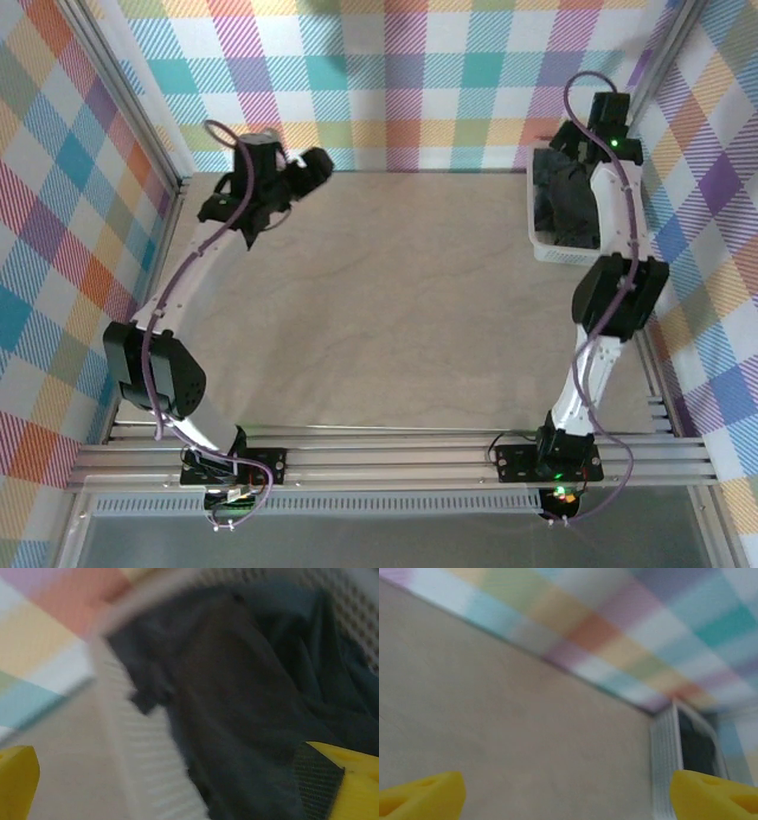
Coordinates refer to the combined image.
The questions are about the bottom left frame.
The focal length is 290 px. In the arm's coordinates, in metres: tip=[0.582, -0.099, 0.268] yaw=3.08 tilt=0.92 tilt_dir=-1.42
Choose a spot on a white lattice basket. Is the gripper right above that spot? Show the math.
White lattice basket: at (143, 759)
Where the gripper would land: (217, 773)
Error right in the image ≈ -0.068 m
Error up in the image ≈ 0.013 m
Image right, in the arm's axes = (cos(yaw), sin(yaw)) = (cos(3.08), sin(3.08)) = (-0.998, 0.062)
Image up, in the arm's axes = (-sin(yaw), cos(yaw)) = (-0.062, -0.998)
Move = error right × image right + error up × image up = -0.068 × (-0.998, 0.062) + 0.013 × (-0.062, -0.998) = (0.067, -0.017) m
Target = tip + move = (0.582, -0.099) + (0.067, -0.017) = (0.649, -0.116) m
Distance to move = √(0.067² + (-0.017)²) = 0.069 m
Lined up (within 0.02 m)? 0.069 ≥ 0.02, so no
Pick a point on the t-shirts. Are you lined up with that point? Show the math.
T-shirts: at (244, 716)
Where the gripper would land: (217, 773)
Error right in the image ≈ 0.025 m
Error up in the image ≈ 0.042 m
Image right, in the arm's axes = (cos(yaw), sin(yaw)) = (cos(3.08), sin(3.08)) = (-0.998, 0.062)
Image up, in the arm's axes = (-sin(yaw), cos(yaw)) = (-0.062, -0.998)
Move = error right × image right + error up × image up = 0.025 × (-0.998, 0.062) + 0.042 × (-0.062, -0.998) = (-0.028, -0.040) m
Target = tip + move = (0.582, -0.099) + (-0.028, -0.040) = (0.554, -0.139) m
Distance to move = √((-0.028)² + (-0.040)²) = 0.049 m
Lined up (within 0.02 m)? 0.049 ≥ 0.02, so no
